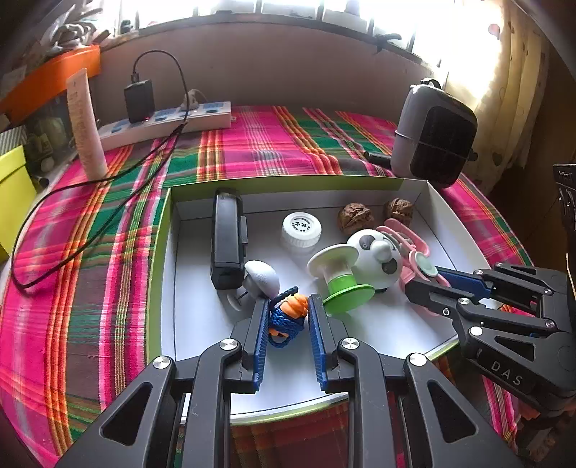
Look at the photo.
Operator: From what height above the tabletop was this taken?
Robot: 13 cm
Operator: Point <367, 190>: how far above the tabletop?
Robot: 2 cm
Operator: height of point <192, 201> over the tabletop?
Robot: 2 cm
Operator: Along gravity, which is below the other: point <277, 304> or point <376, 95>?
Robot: Point <277, 304>
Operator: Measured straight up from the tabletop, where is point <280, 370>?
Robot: 0 cm
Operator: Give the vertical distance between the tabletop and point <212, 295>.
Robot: 0 cm
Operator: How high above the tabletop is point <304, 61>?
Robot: 10 cm
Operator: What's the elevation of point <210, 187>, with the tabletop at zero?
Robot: 3 cm
